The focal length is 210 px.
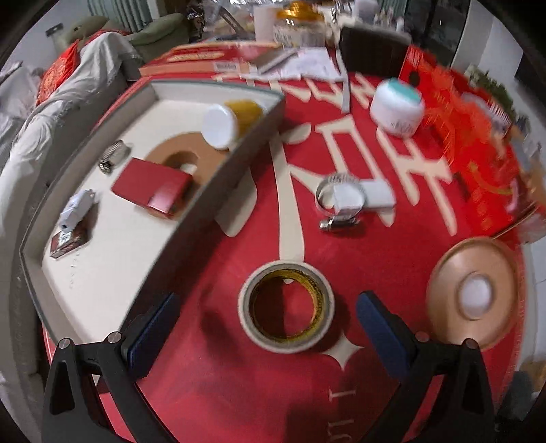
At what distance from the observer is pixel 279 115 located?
17.0 cm

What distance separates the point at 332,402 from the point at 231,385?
6.7cm

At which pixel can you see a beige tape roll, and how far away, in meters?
(285, 307), 0.125 meters

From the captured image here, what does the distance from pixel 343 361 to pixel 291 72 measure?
34.0cm

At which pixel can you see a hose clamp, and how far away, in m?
(114, 154), 0.175 m

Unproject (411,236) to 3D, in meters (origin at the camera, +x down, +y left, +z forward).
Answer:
(0.003, -0.115, 0.140)

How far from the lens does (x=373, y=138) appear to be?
18.2 cm

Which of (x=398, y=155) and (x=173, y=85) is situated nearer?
(x=398, y=155)

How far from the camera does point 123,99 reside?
257 mm

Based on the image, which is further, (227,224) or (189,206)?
(227,224)

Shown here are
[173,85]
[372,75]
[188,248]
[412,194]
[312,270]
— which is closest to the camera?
[312,270]

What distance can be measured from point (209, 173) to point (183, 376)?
14.3 centimetres

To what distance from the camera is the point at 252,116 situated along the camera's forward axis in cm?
13.8

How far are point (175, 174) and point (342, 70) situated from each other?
0.287 m

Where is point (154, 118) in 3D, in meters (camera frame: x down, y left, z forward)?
(-0.145, 0.143, 0.208)

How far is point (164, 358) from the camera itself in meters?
0.112

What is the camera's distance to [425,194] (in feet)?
0.508

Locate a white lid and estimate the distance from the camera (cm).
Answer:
[224, 125], 12.8 cm

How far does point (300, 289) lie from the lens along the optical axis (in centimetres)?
12.9

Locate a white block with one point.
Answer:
[345,198]

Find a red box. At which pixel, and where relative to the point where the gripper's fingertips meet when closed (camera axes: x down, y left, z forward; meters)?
(154, 187), offset (-0.066, 0.078, -0.004)

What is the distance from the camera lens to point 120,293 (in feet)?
0.412

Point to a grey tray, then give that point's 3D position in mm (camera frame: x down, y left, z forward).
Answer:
(249, 143), at (-66, 13, 145)
